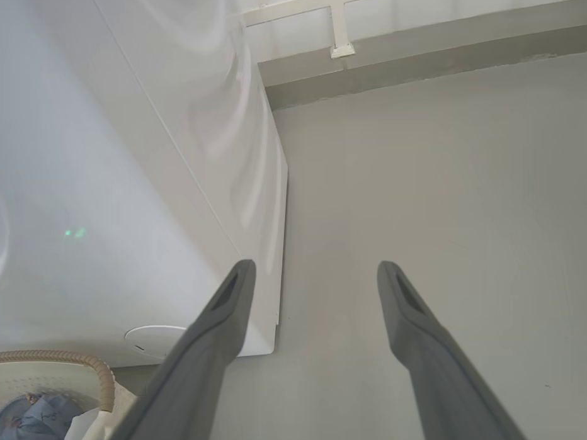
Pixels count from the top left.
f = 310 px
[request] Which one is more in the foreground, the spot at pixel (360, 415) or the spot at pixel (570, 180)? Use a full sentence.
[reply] Between the spot at pixel (360, 415) and the spot at pixel (570, 180), the one that comes first in depth is the spot at pixel (360, 415).
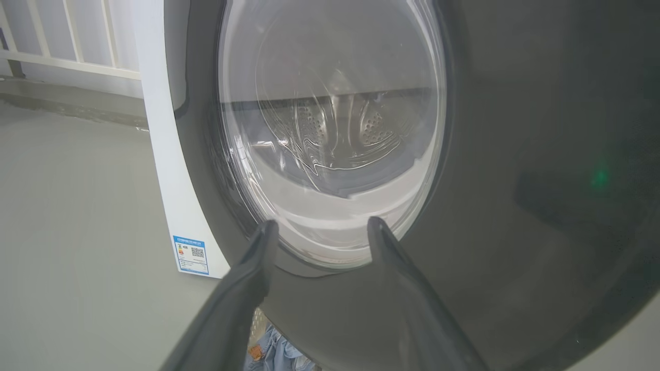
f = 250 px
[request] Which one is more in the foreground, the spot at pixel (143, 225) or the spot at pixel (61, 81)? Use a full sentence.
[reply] Between the spot at pixel (143, 225) and the spot at pixel (61, 81), the one that comes first in depth is the spot at pixel (143, 225).
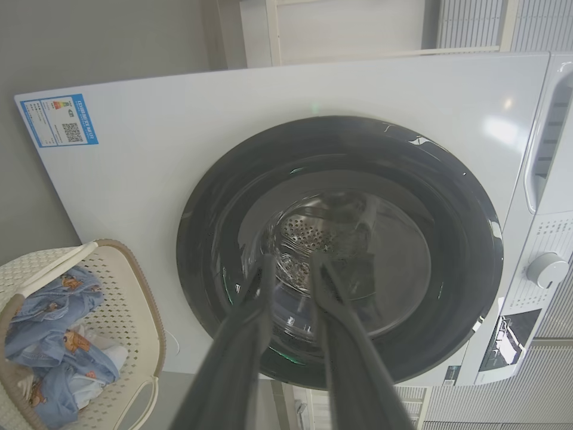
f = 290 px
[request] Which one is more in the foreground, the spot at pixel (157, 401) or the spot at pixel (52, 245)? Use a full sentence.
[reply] Between the spot at pixel (157, 401) and the spot at pixel (52, 245), the one that comes first in depth is the spot at pixel (52, 245).
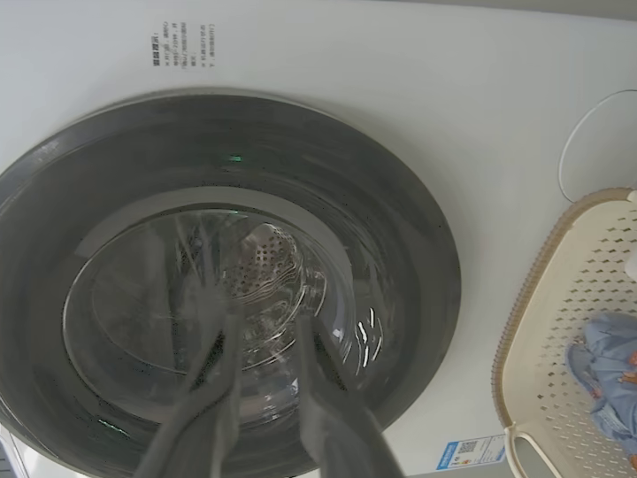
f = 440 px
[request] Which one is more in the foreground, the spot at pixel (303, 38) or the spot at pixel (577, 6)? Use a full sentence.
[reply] Between the spot at pixel (303, 38) and the spot at pixel (577, 6), the one that comes first in depth is the spot at pixel (303, 38).
